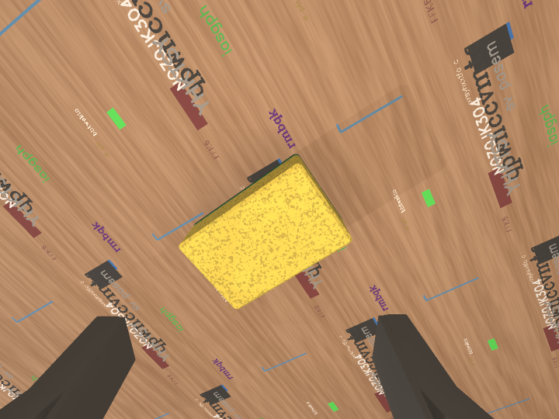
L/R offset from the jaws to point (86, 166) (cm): left 12.7
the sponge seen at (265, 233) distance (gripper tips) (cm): 8.0
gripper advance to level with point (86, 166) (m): 0.120
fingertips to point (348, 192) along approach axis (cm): 11.7
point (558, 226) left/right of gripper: right
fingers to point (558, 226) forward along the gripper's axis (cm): 11.4
